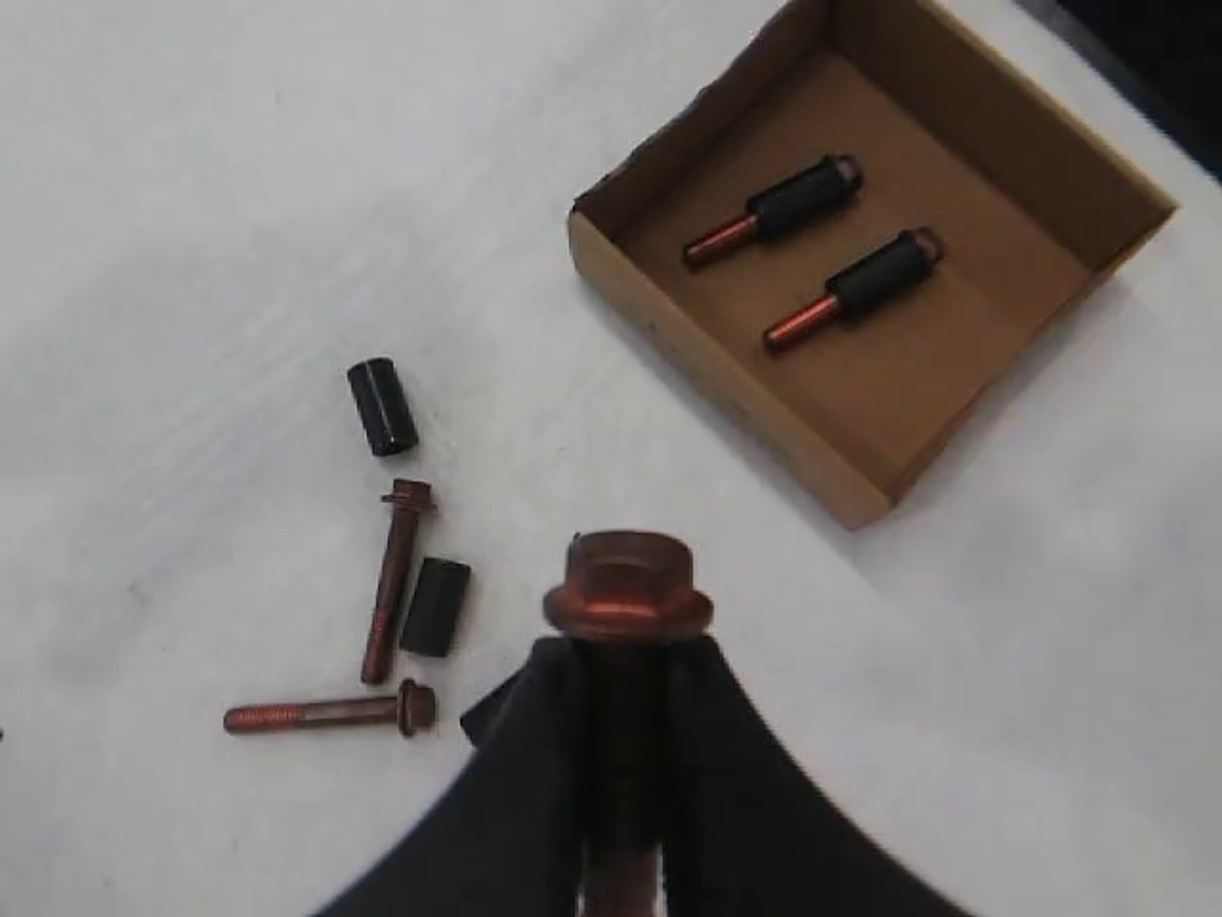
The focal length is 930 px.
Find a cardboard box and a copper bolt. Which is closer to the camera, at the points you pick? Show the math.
Cardboard box: pixel (969, 153), depth ~ 36.8 cm
Copper bolt: pixel (413, 707), depth ~ 32.7 cm
Compare the depths: 32.7 < 36.8
Closer: copper bolt
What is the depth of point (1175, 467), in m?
0.35
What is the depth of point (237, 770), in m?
0.34
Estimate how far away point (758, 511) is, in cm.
35.3
